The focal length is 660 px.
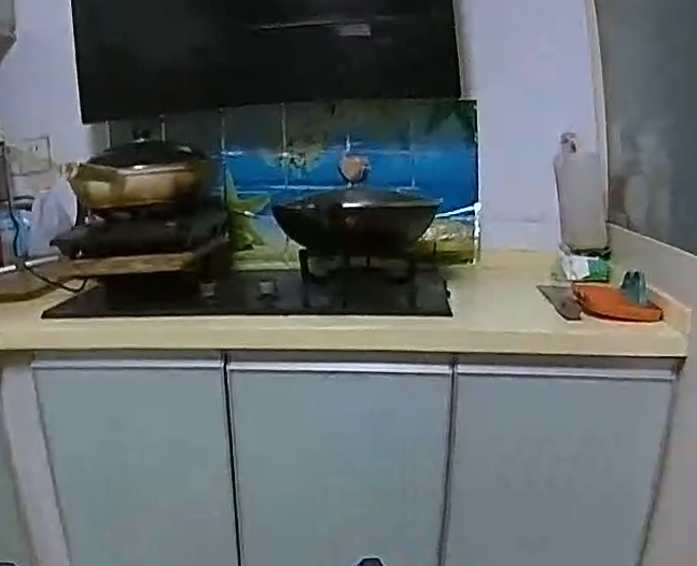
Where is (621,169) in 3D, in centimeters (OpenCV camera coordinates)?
(60.5, -26.6, 136.3)

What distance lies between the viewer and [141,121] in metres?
1.526

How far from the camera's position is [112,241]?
1191mm

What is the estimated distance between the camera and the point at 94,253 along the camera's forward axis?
1.203 meters

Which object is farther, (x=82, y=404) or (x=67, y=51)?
(x=67, y=51)

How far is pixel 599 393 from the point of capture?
1.010 meters

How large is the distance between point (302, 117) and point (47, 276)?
69.1 centimetres

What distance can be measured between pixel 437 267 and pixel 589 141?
0.488 meters

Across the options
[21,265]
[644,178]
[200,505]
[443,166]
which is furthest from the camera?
[443,166]

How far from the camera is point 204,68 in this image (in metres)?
1.399

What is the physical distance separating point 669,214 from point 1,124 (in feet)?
5.152

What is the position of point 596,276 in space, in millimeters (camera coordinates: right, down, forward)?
(537, -34, 1366)

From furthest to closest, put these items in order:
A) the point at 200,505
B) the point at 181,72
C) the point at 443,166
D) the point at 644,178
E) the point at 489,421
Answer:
the point at 443,166 > the point at 181,72 > the point at 644,178 > the point at 200,505 > the point at 489,421

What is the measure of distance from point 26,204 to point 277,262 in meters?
0.665

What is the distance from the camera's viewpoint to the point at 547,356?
1011mm

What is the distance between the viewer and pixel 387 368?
1.034 metres

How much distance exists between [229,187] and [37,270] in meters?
0.492

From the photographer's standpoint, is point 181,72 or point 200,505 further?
point 181,72

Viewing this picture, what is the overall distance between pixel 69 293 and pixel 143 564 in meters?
0.618

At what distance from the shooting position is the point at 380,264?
4.454ft

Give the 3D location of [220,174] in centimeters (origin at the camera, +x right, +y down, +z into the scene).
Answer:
(-29.5, -26.2, 155.3)

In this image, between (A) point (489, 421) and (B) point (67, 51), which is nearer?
(A) point (489, 421)

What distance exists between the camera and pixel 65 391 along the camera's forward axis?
109.0 centimetres
